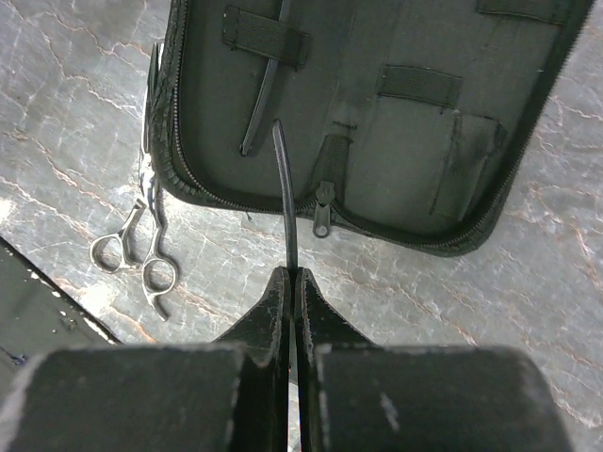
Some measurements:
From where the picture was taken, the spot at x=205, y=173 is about 21.8 cm away.
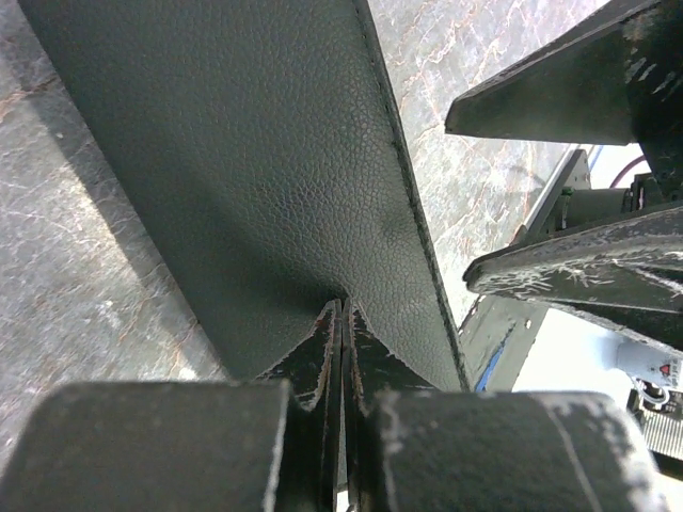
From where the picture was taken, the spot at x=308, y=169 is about 13.4 cm away.
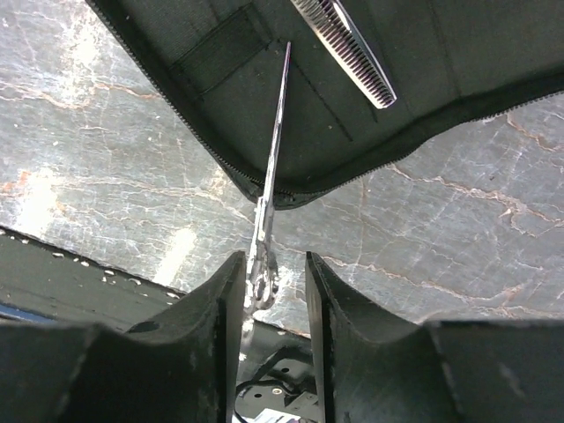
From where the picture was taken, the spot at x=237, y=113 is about 14.4 cm away.
